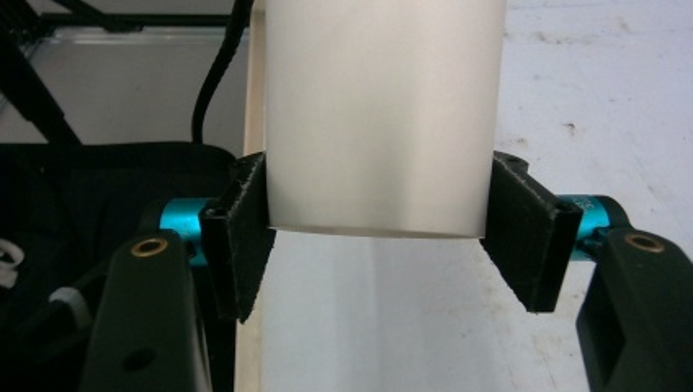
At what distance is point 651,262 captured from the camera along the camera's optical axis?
65 millimetres

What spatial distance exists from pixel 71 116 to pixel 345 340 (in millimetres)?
1353

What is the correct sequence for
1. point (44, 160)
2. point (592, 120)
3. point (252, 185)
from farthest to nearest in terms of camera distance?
point (44, 160) → point (592, 120) → point (252, 185)

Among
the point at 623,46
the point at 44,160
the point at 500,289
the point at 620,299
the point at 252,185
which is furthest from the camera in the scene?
the point at 44,160

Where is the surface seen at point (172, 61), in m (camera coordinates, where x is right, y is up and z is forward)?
(-0.644, 0.498, 1.309)

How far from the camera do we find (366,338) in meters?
0.212

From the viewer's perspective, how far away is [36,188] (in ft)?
1.228

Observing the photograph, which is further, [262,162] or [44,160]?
[44,160]

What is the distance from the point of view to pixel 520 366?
0.205m

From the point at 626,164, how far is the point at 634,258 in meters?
0.277

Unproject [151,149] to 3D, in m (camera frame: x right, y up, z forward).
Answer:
(-0.279, 0.066, 0.505)

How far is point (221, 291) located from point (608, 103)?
370 millimetres

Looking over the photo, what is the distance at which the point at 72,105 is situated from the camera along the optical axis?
1186mm

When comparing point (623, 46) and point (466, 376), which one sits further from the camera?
point (623, 46)

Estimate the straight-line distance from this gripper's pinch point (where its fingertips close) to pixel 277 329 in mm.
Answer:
135

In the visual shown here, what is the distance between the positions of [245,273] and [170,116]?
1253mm

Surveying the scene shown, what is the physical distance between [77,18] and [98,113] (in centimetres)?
52.5

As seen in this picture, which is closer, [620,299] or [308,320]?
[620,299]

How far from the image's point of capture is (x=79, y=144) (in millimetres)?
580

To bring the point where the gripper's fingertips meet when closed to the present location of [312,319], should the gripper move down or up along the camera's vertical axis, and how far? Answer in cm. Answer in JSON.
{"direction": "down", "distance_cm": 6.9}

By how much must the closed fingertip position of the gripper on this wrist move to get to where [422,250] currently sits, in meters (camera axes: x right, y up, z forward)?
(0.043, -0.031, 0.128)

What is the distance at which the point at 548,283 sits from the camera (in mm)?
78

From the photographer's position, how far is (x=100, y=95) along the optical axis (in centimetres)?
121.3

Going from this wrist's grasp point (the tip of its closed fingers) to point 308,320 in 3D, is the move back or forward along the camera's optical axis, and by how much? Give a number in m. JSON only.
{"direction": "forward", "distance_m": 0.104}

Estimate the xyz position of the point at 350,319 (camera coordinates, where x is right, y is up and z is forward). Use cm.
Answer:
(0.3, -7.6, 21.7)

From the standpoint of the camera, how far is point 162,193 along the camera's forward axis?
402 millimetres

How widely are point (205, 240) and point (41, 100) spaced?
603 millimetres
